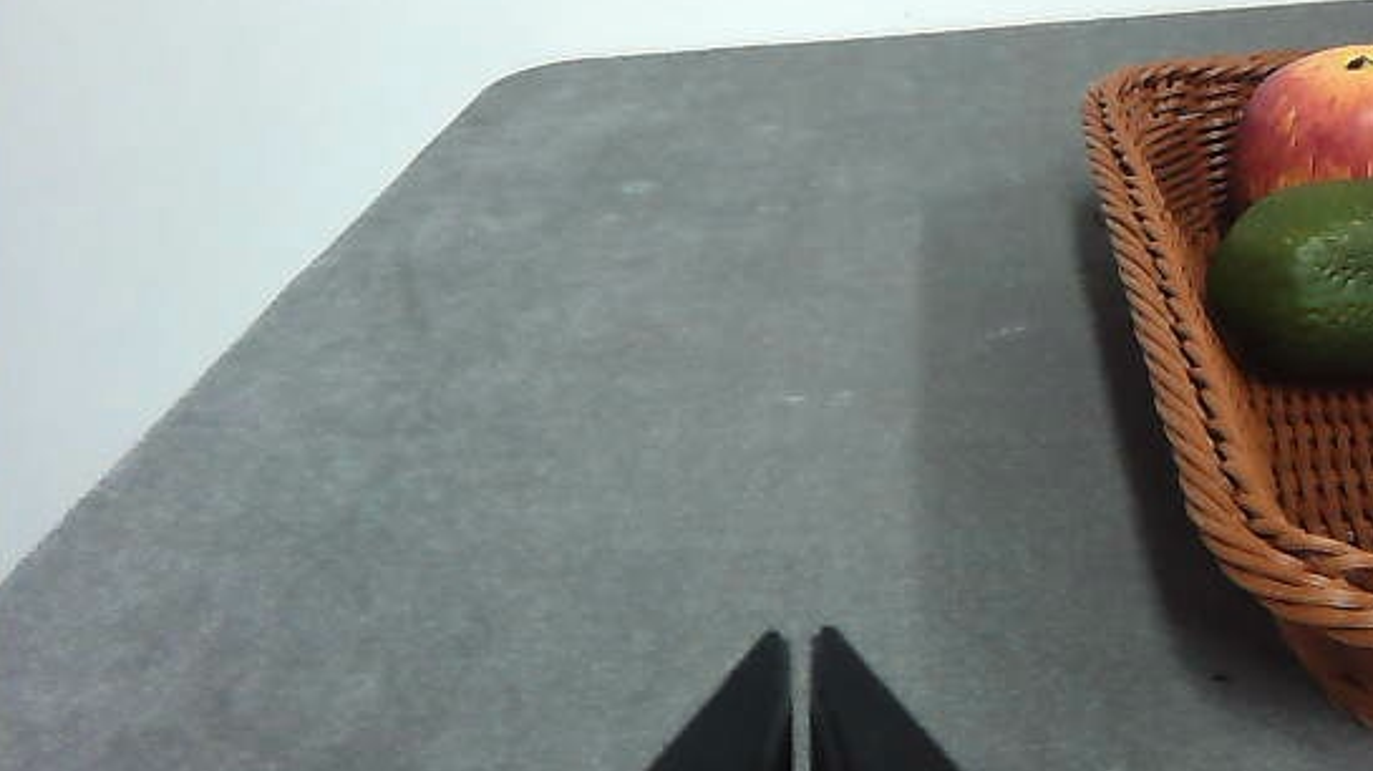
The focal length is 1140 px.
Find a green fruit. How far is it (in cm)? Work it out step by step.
Location: (1369, 275)
Endpoints: (1360, 181), (1370, 374)
Size in pixels = √((1370 - 1360)² + (374 - 181)²) = 193 px
Actual size ≈ 5.8 cm
Distance from the camera = focal length × actual size / size in pixels = 1140 × 5.8 / 193 = 34.3 cm
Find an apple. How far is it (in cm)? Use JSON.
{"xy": [1356, 109], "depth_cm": 36.8}
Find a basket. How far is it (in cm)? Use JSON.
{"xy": [1318, 487], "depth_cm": 32.0}
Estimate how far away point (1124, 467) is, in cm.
35.7
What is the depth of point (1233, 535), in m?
0.238
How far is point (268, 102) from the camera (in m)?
0.801
